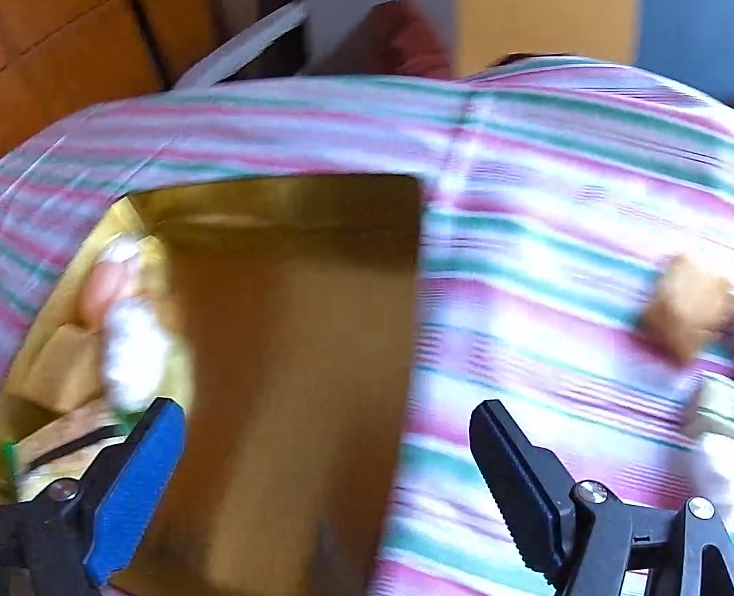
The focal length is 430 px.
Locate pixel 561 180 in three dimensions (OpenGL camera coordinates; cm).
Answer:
(17.1, 10.0, -33.3)

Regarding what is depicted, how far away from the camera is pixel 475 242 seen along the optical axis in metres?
0.301

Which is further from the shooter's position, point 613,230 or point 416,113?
point 416,113

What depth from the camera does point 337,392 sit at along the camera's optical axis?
0.246 m

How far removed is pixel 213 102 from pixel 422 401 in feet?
1.569

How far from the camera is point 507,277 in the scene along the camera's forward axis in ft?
0.908

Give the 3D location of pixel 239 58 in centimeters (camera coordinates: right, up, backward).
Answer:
(-24.1, 47.2, -71.2)

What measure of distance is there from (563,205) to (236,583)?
348 millimetres

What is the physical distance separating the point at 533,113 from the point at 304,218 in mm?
256

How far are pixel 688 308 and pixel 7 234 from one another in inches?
29.10

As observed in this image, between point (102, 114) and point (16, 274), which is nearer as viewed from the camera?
point (16, 274)

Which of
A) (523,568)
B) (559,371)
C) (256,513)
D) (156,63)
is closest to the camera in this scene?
(523,568)

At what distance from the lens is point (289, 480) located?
0.708 feet

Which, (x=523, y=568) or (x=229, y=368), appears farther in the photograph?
(x=229, y=368)

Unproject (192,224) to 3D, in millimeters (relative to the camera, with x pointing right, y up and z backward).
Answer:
(-152, 64, -347)

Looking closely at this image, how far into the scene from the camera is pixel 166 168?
428 mm

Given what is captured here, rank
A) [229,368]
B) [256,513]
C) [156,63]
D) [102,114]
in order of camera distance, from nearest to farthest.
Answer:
[256,513] < [229,368] < [102,114] < [156,63]

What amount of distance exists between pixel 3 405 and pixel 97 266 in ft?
0.432

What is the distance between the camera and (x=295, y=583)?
7.07 inches

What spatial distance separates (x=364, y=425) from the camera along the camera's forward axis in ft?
0.757

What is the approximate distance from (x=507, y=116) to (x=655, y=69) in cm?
58.1

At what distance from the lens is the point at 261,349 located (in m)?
0.270

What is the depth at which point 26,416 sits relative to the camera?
9.00 inches
